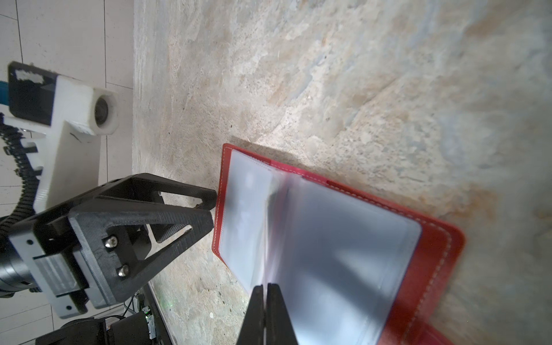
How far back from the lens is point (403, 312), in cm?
8.6 cm.
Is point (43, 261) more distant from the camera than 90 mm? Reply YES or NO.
YES.
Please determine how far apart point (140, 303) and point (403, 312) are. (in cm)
47.8 cm.
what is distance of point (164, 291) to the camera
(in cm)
34.2 cm.
